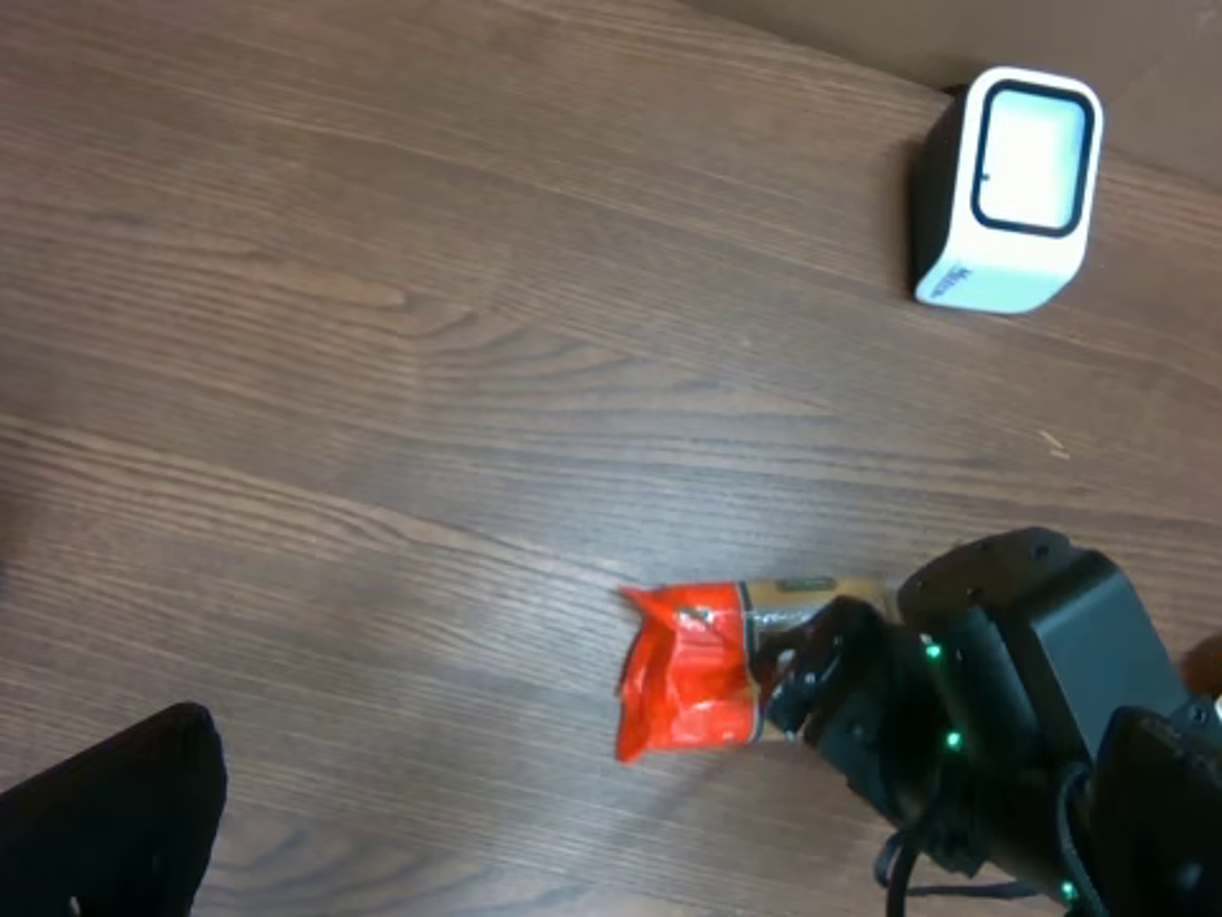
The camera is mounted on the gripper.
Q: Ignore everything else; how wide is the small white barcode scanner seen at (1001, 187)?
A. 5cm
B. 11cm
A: B
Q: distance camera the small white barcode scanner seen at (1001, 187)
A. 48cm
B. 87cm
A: A
